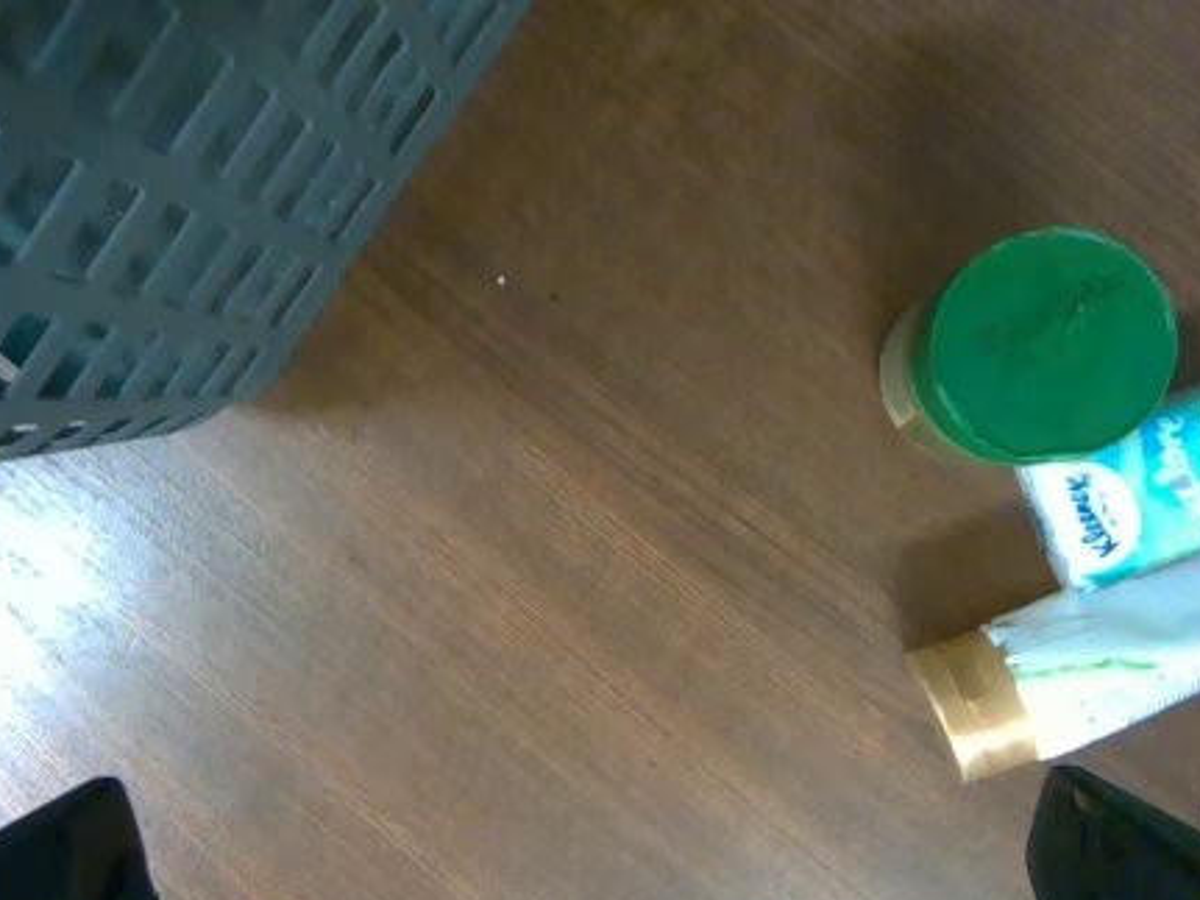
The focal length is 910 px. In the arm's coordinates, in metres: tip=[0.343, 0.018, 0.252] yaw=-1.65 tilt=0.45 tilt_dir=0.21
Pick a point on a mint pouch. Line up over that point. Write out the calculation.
Mint pouch: pixel (1176, 491)
Going straight down, the gripper lands at: (683, 577)
Offset right in the picture ≈ 0.164 m
Offset up in the picture ≈ 0.036 m
Picture right, in the arm's axes = (cos(yaw), sin(yaw)) = (cos(-1.65), sin(-1.65)) = (-0.079, -0.997)
Picture up, in the arm's axes = (-sin(yaw), cos(yaw)) = (0.997, -0.079)
Move = offset right × picture right + offset up × picture up = 0.164 × (-0.079, -0.997) + 0.036 × (0.997, -0.079) = (0.023, -0.166) m
Target = tip + move = (0.343, 0.018) + (0.023, -0.166) = (0.366, -0.148) m
Length of the move = √(0.023² + (-0.166)²) = 0.168 m
Already lined up (within 0.02 m)? 0.168 ≥ 0.02, so no
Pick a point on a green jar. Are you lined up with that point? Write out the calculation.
Green jar: pixel (1031, 358)
Going straight down, the gripper lands at: (683, 577)
Offset right in the picture ≈ 0.100 m
Offset up in the picture ≈ 0.073 m
Picture right, in the arm's axes = (cos(yaw), sin(yaw)) = (cos(-1.65), sin(-1.65)) = (-0.079, -0.997)
Picture up, in the arm's axes = (-sin(yaw), cos(yaw)) = (0.997, -0.079)
Move = offset right × picture right + offset up × picture up = 0.100 × (-0.079, -0.997) + 0.073 × (0.997, -0.079) = (0.065, -0.105) m
Target = tip + move = (0.343, 0.018) + (0.065, -0.105) = (0.408, -0.087) m
Length of the move = √(0.065² + (-0.105)²) = 0.123 m
Lined up (within 0.02 m)? 0.123 ≥ 0.02, so no
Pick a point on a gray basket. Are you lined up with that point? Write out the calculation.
Gray basket: pixel (48, 193)
Going straight down, the gripper lands at: (683, 577)
Offset right in the picture ≈ -0.123 m
Offset up in the picture ≈ 0.094 m
Picture right, in the arm's axes = (cos(yaw), sin(yaw)) = (cos(-1.65), sin(-1.65)) = (-0.079, -0.997)
Picture up, in the arm's axes = (-sin(yaw), cos(yaw)) = (0.997, -0.079)
Move = offset right × picture right + offset up × picture up = -0.123 × (-0.079, -0.997) + 0.094 × (0.997, -0.079) = (0.103, 0.115) m
Target = tip + move = (0.343, 0.018) + (0.103, 0.115) = (0.446, 0.133) m
Length of the move = √(0.103² + 0.115²) = 0.154 m
Lined up (within 0.02 m)? 0.154 ≥ 0.02, so no
